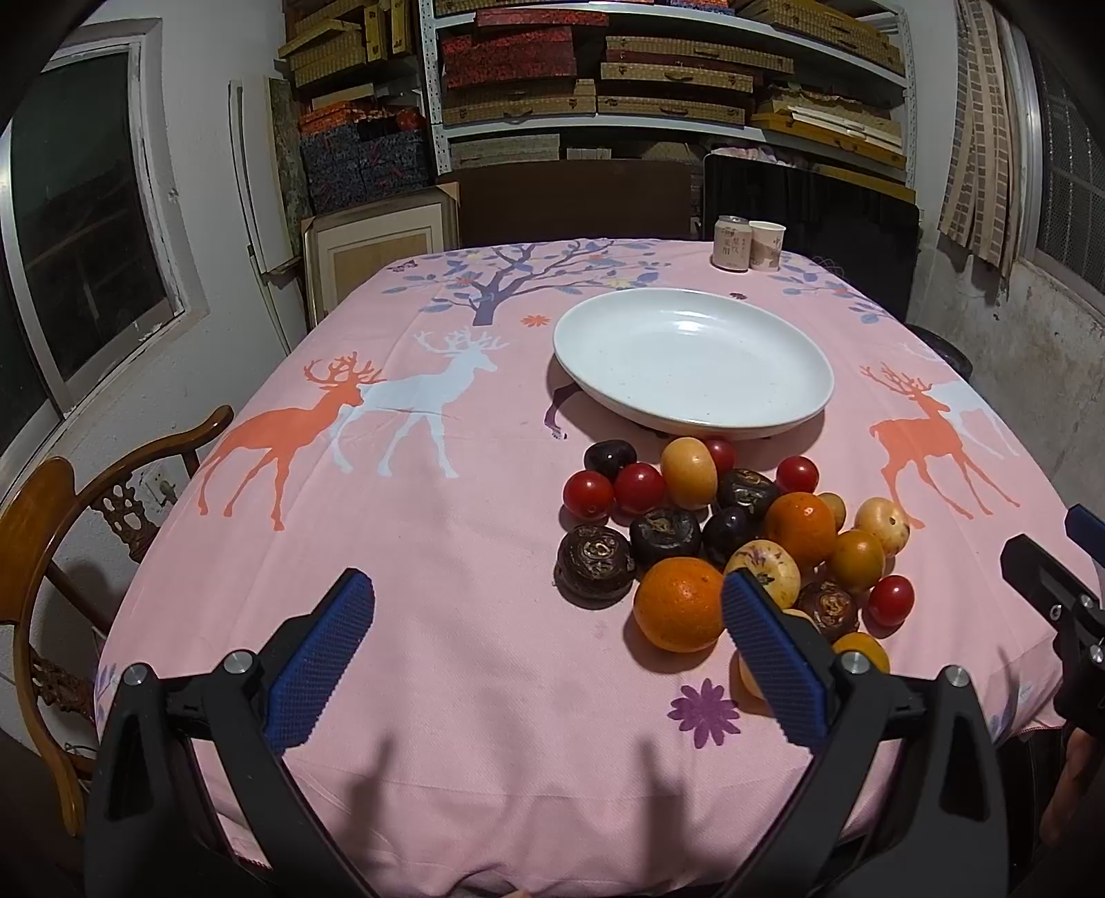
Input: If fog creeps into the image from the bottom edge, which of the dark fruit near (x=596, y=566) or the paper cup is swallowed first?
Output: the dark fruit
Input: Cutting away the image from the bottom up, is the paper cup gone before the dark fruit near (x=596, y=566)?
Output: no
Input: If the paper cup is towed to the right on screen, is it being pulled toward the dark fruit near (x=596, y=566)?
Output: no
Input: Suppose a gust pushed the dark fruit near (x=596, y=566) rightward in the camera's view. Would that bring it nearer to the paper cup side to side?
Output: yes
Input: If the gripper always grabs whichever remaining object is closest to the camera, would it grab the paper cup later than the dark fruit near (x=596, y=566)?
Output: yes
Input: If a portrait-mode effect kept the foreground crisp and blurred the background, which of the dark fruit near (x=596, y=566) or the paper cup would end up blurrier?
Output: the paper cup
